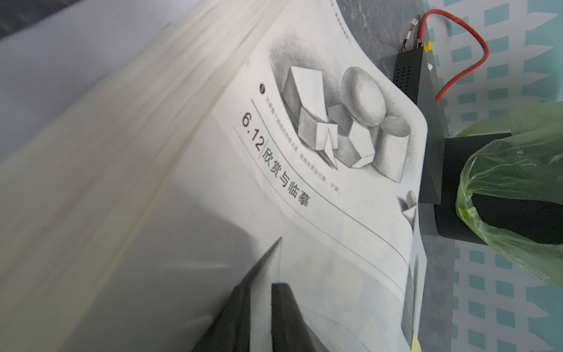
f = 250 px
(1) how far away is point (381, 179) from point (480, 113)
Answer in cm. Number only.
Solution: 60.6
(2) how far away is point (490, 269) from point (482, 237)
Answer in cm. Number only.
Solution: 38.4
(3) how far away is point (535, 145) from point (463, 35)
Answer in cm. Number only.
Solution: 24.2
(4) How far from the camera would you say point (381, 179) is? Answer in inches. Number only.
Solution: 6.9
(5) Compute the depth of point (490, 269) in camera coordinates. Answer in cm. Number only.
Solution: 70.8
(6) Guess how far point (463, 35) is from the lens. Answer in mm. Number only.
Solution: 482
